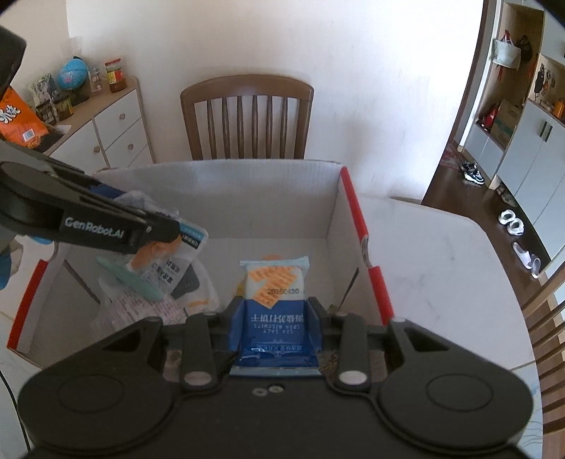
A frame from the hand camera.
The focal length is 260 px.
From where this photo was taken, how far away is the wooden chair at pixel (247, 86)? Report lengths in inches. Number only. 30.9
Please tell me the depth of the white table at pixel (441, 268) as seen from the camera. Report lengths in inches. Number only. 11.9
Work out whether the white drawer cabinet at pixel (106, 127) or the point at (128, 426) is the more distant one. white drawer cabinet at pixel (106, 127)
Tell me how far into the scene the point at (66, 232) sits, measured from the camera. Report lengths in inches. Number only. 3.3
How far back from the lens is the point at (329, 150)? Report lengths in inches. Number only. 40.3
Straight-line distance, the white drawer cabinet at pixel (106, 127) to the wooden chair at pixel (247, 86)? Report lengths in inches. Number only. 20.0
